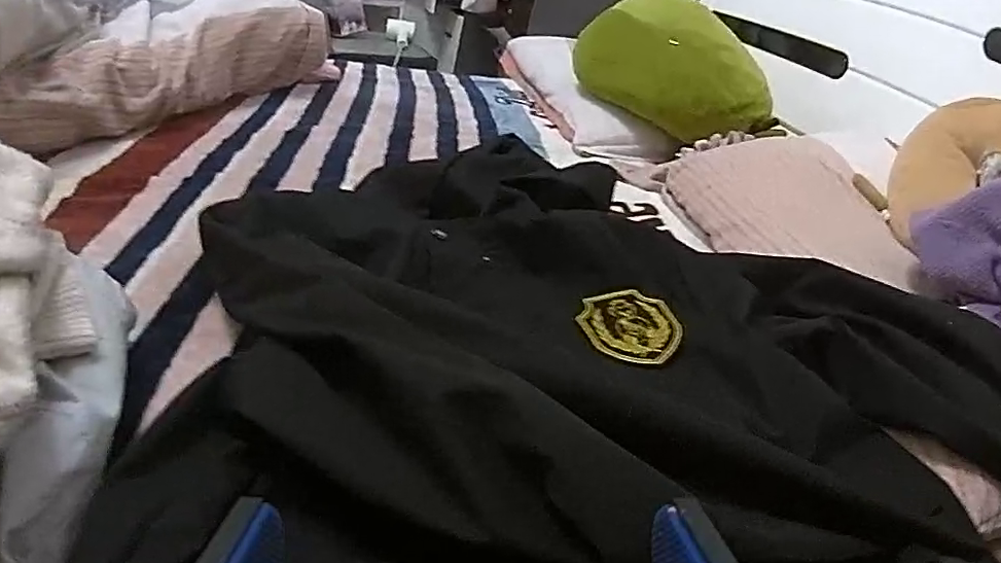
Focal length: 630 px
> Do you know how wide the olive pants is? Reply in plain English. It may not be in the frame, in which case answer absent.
absent
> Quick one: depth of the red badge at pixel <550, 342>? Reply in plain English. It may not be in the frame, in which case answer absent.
absent
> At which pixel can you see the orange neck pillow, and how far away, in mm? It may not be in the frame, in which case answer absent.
<988, 162>, 564 millimetres
